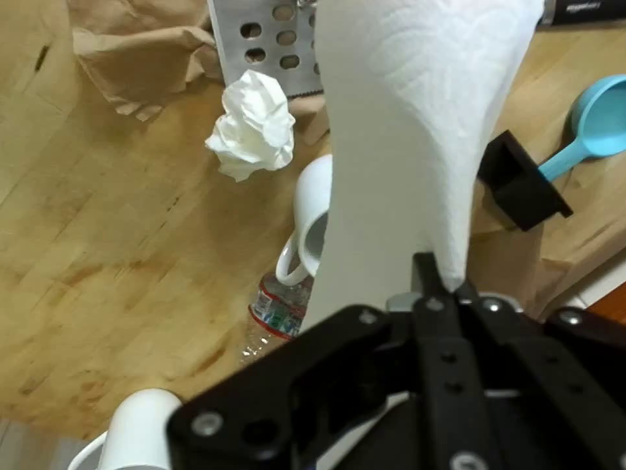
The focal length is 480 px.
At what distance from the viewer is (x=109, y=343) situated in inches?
20.20

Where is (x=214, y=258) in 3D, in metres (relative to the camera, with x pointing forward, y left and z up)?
(0.467, 0.094, -0.022)

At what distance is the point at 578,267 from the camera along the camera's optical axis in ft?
1.737

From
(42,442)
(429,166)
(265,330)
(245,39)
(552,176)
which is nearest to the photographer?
(429,166)

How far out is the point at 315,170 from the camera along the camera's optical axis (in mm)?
390

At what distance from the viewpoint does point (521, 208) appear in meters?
0.419

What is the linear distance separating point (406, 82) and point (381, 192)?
4.0 cm

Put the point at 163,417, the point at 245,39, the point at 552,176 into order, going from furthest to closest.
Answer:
the point at 163,417 > the point at 552,176 > the point at 245,39

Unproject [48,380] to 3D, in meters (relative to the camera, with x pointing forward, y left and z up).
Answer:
(0.532, 0.281, -0.155)

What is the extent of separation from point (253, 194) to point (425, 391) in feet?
1.176

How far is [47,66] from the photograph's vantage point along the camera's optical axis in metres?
0.353

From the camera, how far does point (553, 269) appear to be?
52.3cm

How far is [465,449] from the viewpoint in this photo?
70mm

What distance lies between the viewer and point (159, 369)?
54.5cm

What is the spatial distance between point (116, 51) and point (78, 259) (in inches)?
7.93

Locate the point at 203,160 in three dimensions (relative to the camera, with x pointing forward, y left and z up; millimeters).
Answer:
(408, 91, 62)

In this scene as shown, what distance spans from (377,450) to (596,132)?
429 millimetres

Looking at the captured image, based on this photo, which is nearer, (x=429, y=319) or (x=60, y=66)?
(x=429, y=319)

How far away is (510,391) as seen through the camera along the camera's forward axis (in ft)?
0.315

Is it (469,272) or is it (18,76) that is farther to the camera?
(469,272)

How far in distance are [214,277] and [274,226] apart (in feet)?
0.276

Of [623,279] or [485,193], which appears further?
[623,279]

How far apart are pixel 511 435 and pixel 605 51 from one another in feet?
1.380
